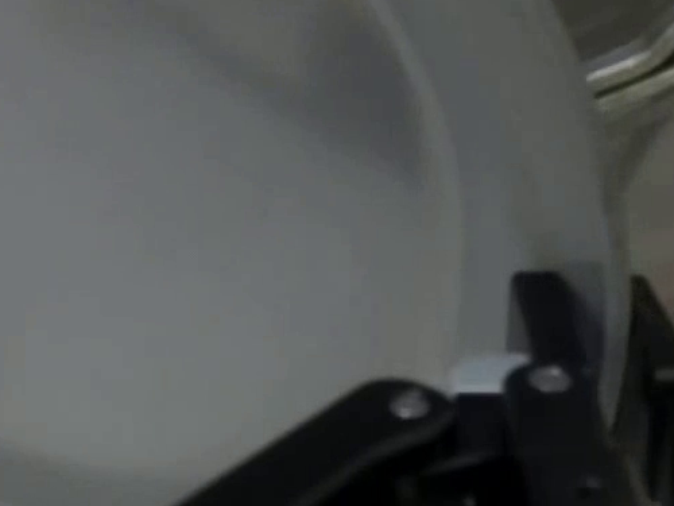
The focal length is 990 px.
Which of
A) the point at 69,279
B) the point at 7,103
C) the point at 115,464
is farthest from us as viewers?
the point at 115,464

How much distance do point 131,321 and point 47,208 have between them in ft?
0.098

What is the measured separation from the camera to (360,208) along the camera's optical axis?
18.5 centimetres

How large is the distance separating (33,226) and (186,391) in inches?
1.90

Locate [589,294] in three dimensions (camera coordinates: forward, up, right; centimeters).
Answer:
(15.4, -0.7, 4.0)

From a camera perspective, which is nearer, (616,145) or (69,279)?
(69,279)

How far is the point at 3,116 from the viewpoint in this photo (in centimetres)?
18.8

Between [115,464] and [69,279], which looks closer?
[69,279]

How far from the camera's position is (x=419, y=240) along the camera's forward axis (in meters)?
0.185

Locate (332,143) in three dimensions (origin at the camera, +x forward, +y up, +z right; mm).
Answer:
(181, 20, -1)

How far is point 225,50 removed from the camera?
17.5 centimetres

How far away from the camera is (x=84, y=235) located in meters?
0.202

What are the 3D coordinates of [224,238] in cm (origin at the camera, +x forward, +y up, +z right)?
(19.5, 0.3, -2.2)

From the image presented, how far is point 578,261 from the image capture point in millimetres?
157

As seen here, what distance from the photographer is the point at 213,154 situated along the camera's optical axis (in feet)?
0.611

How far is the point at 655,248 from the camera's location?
248mm

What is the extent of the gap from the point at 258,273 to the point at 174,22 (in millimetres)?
52

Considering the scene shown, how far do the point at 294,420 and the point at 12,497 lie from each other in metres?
0.075

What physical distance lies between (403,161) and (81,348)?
0.087 m

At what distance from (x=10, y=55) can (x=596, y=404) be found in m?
0.120

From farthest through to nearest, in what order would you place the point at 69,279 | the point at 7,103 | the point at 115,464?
1. the point at 115,464
2. the point at 69,279
3. the point at 7,103

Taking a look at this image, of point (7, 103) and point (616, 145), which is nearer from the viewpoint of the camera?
point (7, 103)

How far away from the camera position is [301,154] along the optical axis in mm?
183
